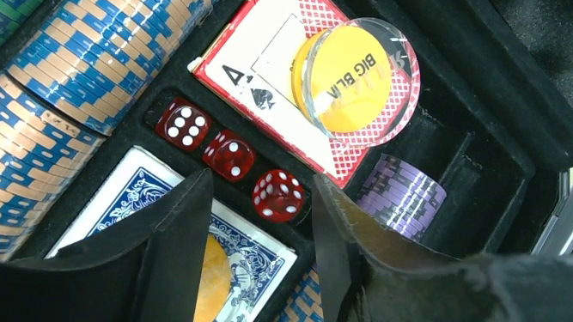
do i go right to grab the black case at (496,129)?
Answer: Yes.
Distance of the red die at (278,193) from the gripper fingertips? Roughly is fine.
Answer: Something like 2 centimeters.
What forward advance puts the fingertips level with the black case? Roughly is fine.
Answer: Approximately 5 centimeters.
